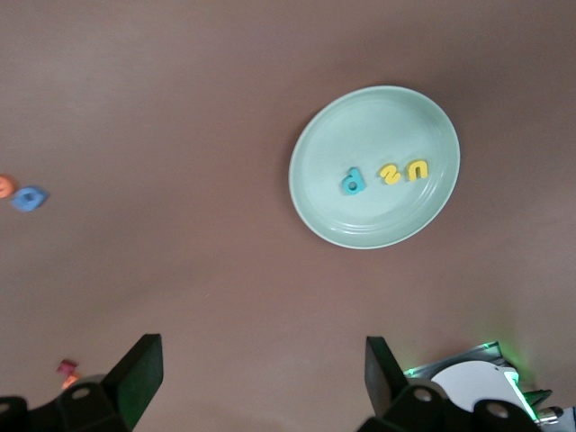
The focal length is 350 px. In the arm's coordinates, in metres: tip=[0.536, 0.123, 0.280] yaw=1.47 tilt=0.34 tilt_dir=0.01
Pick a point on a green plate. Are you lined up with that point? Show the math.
Green plate: at (378, 127)
Going straight down, the gripper lands at: (269, 165)
Offset right in the picture ≈ 0.126 m
Offset up in the picture ≈ 0.045 m
Picture right, in the arm's axes = (cos(yaw), sin(yaw)) = (cos(1.47), sin(1.47)) = (0.101, 0.995)
Picture up, in the arm's axes = (-sin(yaw), cos(yaw)) = (-0.995, 0.101)
Move = offset right * picture right + offset up * picture up = 0.126 * (0.101, 0.995) + 0.045 * (-0.995, 0.101) = (-0.032, 0.130) m
New position = tip + move = (0.536, 0.123) + (-0.032, 0.130) = (0.504, 0.253) m
Distance to move = sqrt((-0.032)^2 + 0.130^2) = 0.134 m
Lined up (within 0.02 m)? 0.134 >= 0.02, so no
